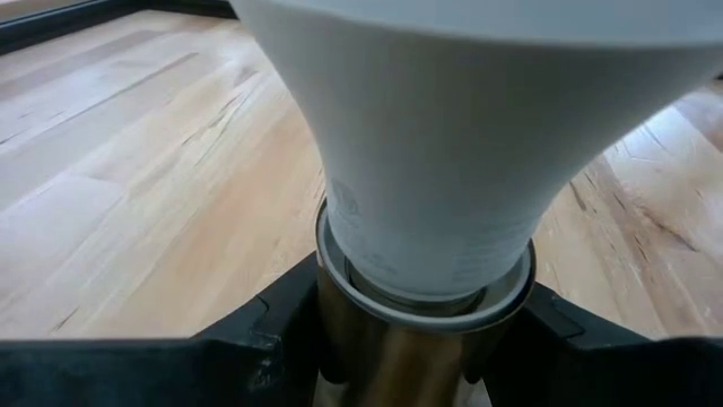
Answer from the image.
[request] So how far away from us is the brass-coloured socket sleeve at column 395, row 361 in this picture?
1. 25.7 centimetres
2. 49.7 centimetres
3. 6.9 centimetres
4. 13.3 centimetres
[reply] 3. 6.9 centimetres
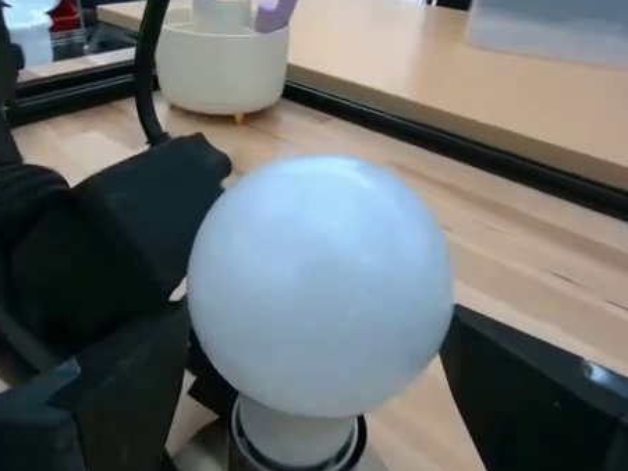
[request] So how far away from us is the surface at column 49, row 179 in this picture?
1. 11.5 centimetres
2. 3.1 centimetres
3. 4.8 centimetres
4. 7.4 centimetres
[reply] 1. 11.5 centimetres
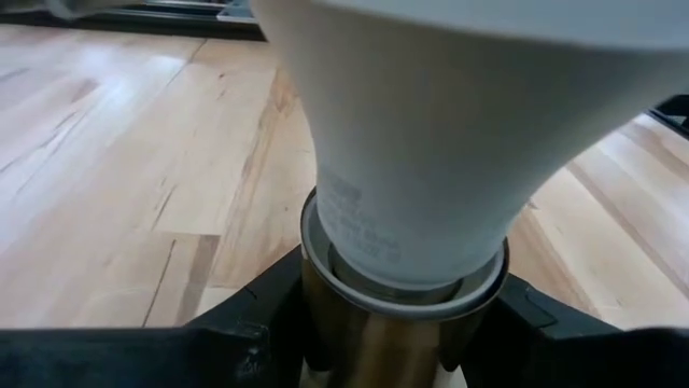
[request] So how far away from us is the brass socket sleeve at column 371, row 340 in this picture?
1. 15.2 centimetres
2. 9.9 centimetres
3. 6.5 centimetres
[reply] 3. 6.5 centimetres
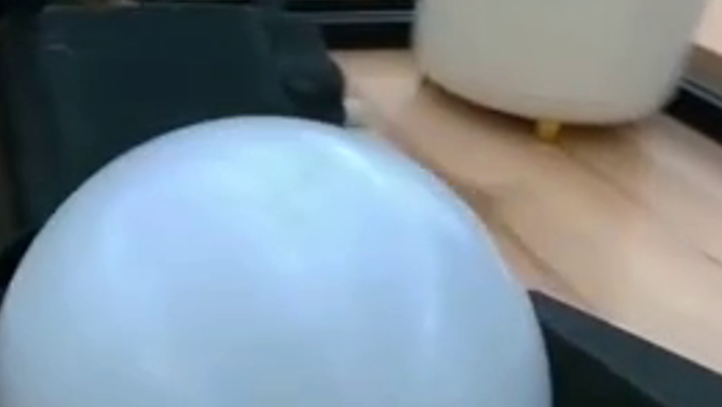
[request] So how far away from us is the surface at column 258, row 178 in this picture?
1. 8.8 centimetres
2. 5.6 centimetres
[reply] 1. 8.8 centimetres
